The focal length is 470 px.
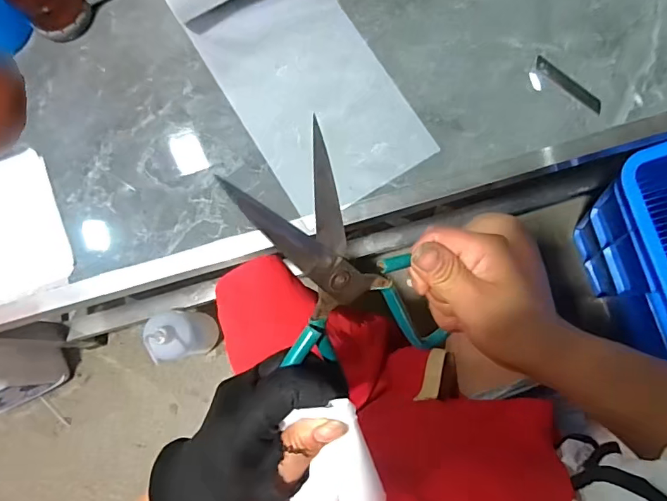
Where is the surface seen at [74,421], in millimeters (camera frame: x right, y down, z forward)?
(-535, 361, 998)

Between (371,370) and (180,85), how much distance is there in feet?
1.422

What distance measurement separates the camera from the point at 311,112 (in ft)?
1.999

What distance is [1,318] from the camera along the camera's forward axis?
60.0cm

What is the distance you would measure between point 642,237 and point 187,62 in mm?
638

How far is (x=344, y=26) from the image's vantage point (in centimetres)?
62.6

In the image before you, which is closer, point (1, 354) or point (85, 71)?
point (85, 71)

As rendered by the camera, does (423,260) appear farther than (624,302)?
No

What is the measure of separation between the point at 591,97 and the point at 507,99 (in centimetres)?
10.2

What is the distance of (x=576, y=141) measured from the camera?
1.853 feet

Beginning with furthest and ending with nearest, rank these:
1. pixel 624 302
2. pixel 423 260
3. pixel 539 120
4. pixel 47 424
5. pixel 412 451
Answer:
pixel 47 424
pixel 624 302
pixel 539 120
pixel 412 451
pixel 423 260

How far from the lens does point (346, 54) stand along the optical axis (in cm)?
62.2

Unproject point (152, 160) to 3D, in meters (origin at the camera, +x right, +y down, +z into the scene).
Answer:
(-0.225, -0.111, 0.621)

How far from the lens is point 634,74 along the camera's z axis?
1.875 ft

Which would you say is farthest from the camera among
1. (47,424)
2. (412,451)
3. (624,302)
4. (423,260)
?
(47,424)

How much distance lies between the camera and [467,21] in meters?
0.612

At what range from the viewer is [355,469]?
257 mm

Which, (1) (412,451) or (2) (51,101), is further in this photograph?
(2) (51,101)

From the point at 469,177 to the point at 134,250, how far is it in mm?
422

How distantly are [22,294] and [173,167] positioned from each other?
0.236 meters

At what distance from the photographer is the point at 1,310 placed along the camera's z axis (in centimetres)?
59.3

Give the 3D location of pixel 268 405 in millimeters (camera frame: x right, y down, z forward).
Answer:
(-32, 79, 236)

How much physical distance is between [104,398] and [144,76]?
68.1 cm
